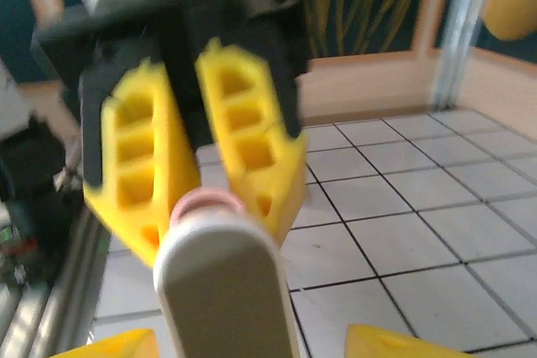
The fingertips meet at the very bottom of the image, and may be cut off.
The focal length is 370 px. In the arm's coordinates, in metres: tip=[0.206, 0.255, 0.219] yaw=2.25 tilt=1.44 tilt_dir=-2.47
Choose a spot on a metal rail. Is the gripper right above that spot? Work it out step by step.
Metal rail: at (58, 291)
Going straight down, the gripper lands at: (250, 346)
Gap right in the picture ≈ -0.204 m
Gap up in the picture ≈ 0.221 m
Picture right, in the arm's axes = (cos(yaw), sin(yaw)) = (cos(2.25), sin(2.25)) = (-0.628, 0.778)
Picture up, in the arm's axes = (-sin(yaw), cos(yaw)) = (-0.778, -0.628)
Move = gap right * picture right + gap up * picture up = -0.204 * (-0.628, 0.778) + 0.221 * (-0.778, -0.628) = (-0.044, -0.297) m
Goal = tip + move = (0.206, 0.255) + (-0.044, -0.297) = (0.162, -0.042) m
Distance to move = sqrt((-0.044)^2 + (-0.297)^2) = 0.300 m
Lined up (within 0.02 m)? 0.300 >= 0.02, so no
